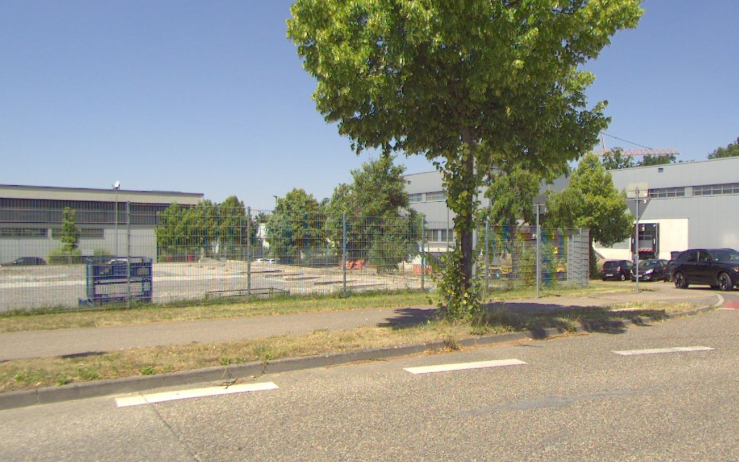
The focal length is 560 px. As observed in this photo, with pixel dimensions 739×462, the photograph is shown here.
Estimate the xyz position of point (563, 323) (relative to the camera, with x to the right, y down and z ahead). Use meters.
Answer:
(3.02, 1.38, 8.58)

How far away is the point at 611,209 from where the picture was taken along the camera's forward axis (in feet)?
135

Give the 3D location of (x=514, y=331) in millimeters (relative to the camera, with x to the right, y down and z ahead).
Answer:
(2094, 1394, 7980)

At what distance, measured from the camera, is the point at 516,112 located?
9.19 m

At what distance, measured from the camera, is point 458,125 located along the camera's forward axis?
8778mm

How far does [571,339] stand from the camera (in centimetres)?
768

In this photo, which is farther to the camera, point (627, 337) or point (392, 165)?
point (392, 165)

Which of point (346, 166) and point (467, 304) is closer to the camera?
point (467, 304)

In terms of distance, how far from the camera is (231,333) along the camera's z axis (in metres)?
8.21

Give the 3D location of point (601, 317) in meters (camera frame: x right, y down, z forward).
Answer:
(3.92, 1.41, 9.24)

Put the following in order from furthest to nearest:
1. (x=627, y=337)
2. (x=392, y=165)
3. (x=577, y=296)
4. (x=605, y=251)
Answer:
(x=605, y=251)
(x=392, y=165)
(x=577, y=296)
(x=627, y=337)

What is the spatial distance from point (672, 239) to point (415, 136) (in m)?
66.8

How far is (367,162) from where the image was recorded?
40.9 meters

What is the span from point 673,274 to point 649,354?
20.0m

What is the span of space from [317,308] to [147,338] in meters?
3.98

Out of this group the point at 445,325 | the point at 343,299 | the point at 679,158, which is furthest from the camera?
the point at 679,158

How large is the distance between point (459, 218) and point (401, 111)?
1.85 meters

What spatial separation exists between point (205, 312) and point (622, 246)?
7042 cm

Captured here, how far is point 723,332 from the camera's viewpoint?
836 centimetres

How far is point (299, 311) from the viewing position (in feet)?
34.8

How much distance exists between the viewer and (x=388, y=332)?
749 cm

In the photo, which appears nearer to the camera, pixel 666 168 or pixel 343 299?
pixel 343 299

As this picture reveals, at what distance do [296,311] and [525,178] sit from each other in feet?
63.5
